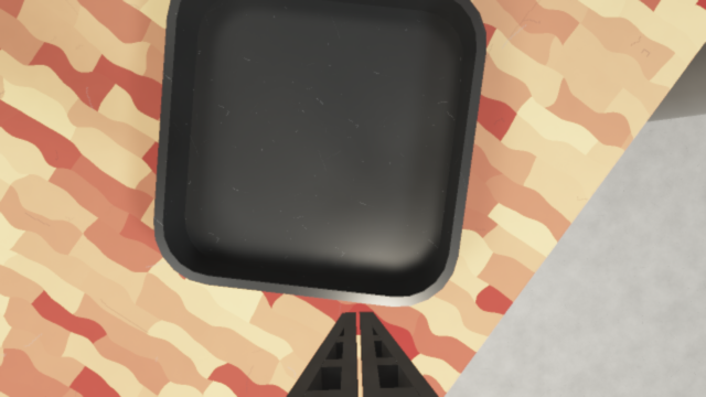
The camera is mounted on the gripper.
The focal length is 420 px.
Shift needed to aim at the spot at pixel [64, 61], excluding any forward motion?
17.1 centimetres to the left; 10.8 centimetres up.

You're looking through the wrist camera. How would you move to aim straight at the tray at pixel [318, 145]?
2.2 centimetres to the left; 5.8 centimetres up.

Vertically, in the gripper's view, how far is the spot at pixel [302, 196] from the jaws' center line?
2.8 centimetres up.

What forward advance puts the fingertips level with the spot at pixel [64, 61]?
13.4 centimetres.

